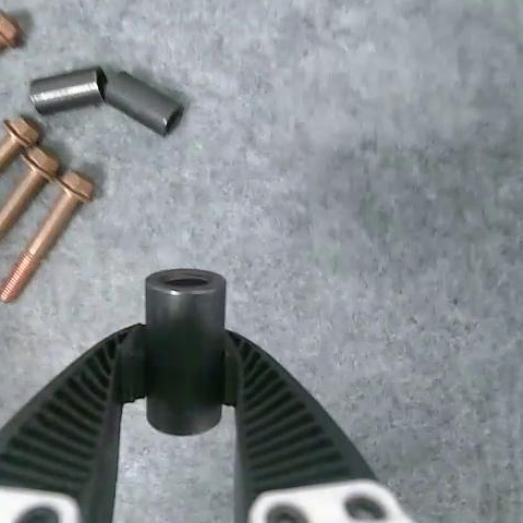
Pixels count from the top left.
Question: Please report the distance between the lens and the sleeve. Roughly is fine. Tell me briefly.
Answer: The camera is 4 in from the sleeve.

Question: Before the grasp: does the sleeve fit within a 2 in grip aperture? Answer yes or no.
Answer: Yes

